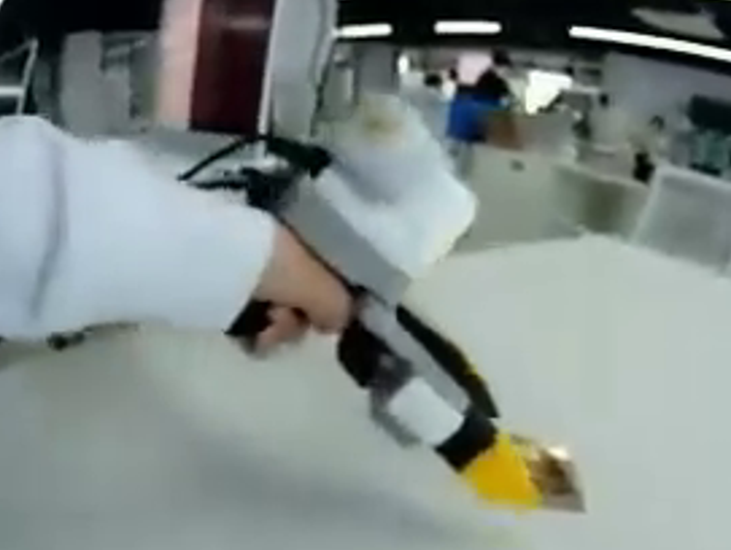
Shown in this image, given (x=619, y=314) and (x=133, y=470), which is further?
(x=619, y=314)

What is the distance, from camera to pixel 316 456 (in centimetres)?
32.8

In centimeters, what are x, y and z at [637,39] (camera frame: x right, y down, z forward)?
(214.1, -200.2, 395.2)

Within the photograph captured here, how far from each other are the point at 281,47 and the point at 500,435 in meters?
0.46

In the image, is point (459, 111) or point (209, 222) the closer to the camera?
point (209, 222)

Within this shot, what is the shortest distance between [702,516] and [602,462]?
78mm

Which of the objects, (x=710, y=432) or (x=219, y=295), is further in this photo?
(x=710, y=432)

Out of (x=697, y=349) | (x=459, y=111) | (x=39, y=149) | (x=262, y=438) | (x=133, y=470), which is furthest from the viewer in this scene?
(x=459, y=111)

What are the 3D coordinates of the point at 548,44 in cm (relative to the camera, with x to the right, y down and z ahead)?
(150.0, -198.6, 433.7)

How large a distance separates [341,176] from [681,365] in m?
0.43

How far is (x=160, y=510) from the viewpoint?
270 millimetres

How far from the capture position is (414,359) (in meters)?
0.26

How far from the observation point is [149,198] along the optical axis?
0.22 meters

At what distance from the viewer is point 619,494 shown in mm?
304

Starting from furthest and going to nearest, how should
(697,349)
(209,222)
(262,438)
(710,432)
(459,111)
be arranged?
(459,111)
(697,349)
(710,432)
(262,438)
(209,222)

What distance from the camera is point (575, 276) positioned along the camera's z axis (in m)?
0.75

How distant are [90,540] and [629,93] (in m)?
4.72

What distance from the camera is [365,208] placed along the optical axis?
0.25 meters

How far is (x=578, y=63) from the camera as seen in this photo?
4.25 meters

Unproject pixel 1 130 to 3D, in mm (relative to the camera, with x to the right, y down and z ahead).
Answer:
(-142, -66, 190)

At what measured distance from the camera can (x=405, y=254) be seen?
24.8 centimetres

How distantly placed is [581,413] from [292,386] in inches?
8.52

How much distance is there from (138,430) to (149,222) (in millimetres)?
181
